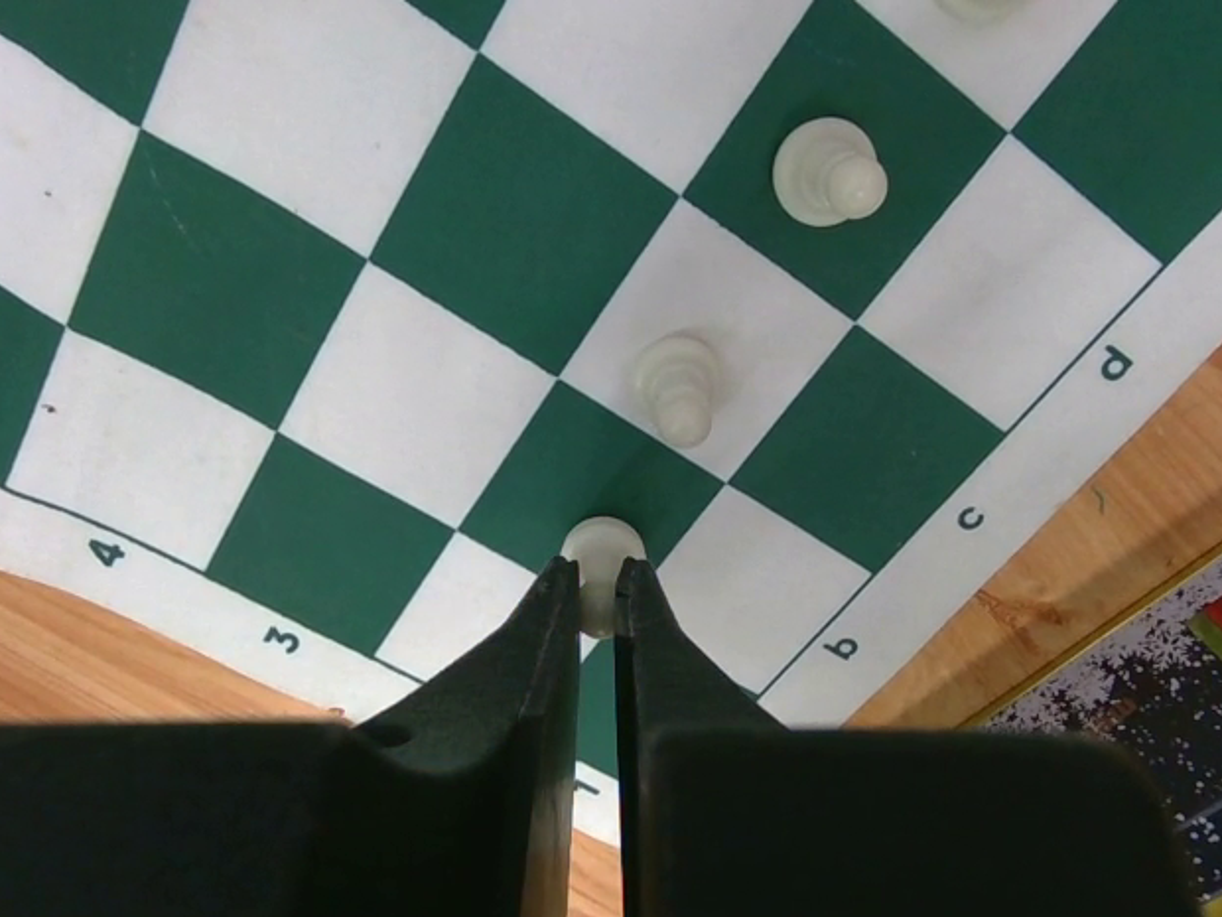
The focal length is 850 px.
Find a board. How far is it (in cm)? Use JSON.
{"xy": [259, 257], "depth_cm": 13.8}
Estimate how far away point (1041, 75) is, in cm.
12.8
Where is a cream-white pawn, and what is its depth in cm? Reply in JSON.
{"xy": [826, 168], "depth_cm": 12.6}
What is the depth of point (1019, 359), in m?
0.149
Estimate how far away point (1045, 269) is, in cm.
14.1
